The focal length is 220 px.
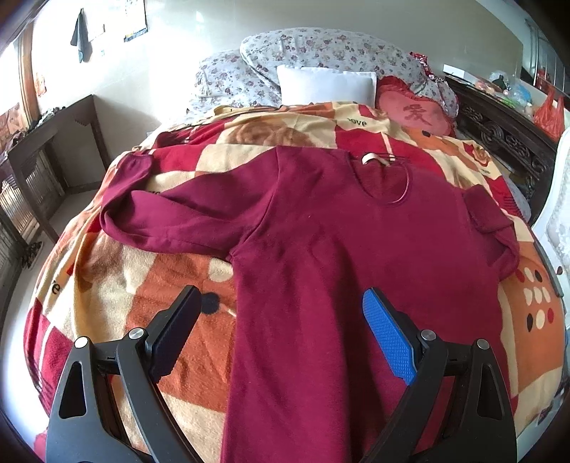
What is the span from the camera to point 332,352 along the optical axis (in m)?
0.16

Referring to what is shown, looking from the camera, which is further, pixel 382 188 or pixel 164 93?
pixel 164 93

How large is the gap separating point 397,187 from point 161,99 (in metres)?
1.45

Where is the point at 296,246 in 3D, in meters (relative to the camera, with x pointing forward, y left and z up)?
(0.251, -0.017, -0.015)

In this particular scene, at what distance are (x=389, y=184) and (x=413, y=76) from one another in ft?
3.08

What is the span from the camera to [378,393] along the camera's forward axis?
0.14 m

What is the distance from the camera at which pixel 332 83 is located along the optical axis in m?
0.68

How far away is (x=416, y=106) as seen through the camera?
0.70 metres

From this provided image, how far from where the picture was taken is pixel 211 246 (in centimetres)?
24.1

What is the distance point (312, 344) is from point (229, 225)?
162 millimetres

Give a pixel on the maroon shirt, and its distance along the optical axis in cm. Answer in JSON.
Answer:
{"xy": [320, 232], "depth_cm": 26.9}

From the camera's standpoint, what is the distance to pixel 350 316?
7.80 inches

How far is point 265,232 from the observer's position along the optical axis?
25.9 cm

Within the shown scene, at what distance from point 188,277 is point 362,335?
198 mm

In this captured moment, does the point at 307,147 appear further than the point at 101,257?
Yes

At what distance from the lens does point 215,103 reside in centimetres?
81.7

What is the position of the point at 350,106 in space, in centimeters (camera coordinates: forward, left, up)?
(54.2, -19.7, 36.9)

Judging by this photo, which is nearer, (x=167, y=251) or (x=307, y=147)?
(x=167, y=251)
